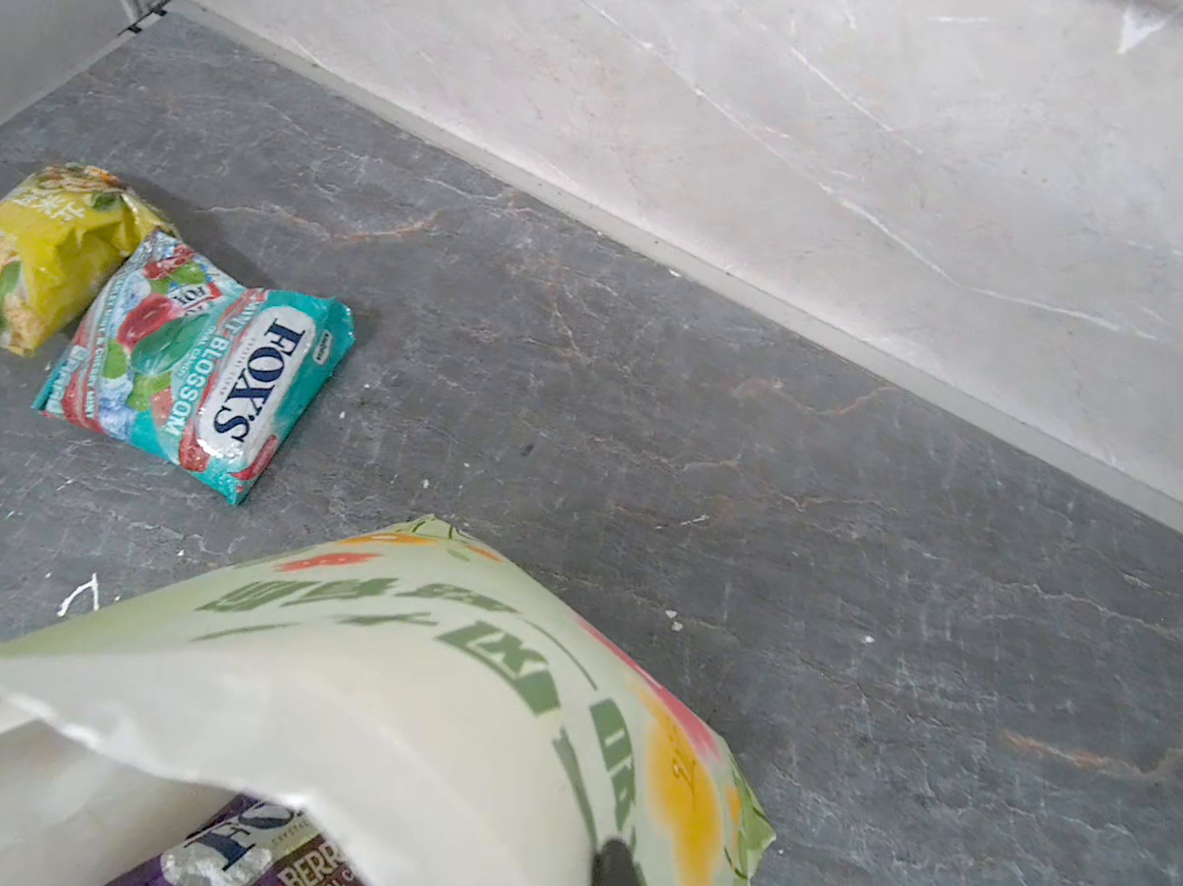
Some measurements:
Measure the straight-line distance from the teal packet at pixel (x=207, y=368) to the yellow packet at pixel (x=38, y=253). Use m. It comes to 0.12 meters.
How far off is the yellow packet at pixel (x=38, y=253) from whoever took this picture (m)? The depth is 0.40 meters.
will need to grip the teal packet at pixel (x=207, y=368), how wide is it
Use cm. Around 14 centimeters across.
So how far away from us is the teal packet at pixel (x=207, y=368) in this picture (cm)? It's 39 centimeters away.
